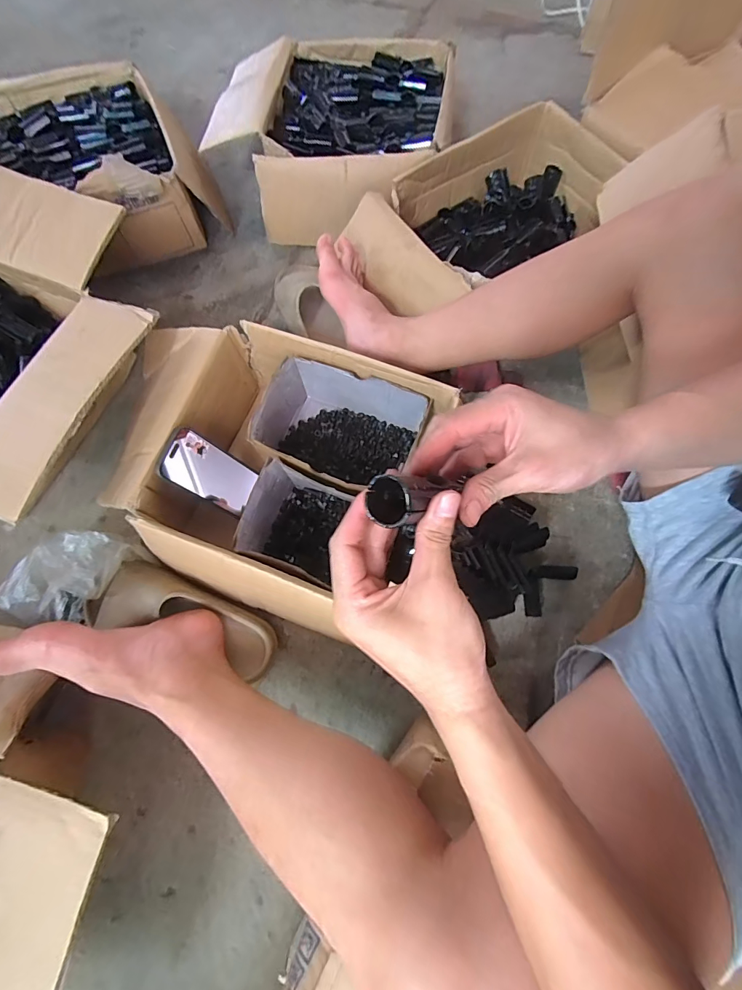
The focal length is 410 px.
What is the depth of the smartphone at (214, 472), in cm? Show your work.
Edge pixels: (167, 449), (251, 493)
True span across the line of sight: about 12.4 cm
Apparent span = sqrt((251 - 167)^2 + (493 - 449)^2) = 95 px
Distance = focal length * true span / apparent span = 410 * 12.4 / 95 = 53.5 cm
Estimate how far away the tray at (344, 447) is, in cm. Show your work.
Edge pixels: (262, 398), (410, 452)
True span across the line of sight: about 22.1 cm
Apparent span = sqrt((410 - 262)^2 + (452 - 398)^2) = 158 px
Distance = focal length * true span / apparent span = 410 * 22.1 / 158 = 57.3 cm
